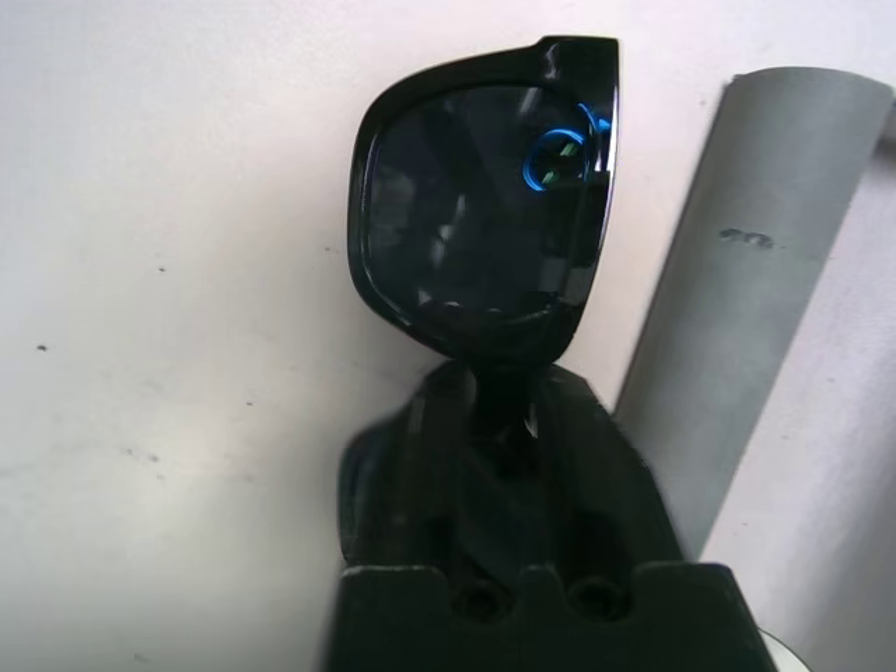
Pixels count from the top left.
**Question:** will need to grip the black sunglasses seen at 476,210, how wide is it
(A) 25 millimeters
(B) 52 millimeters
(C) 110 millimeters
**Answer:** B

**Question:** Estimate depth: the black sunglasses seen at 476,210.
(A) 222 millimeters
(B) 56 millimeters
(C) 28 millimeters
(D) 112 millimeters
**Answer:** D

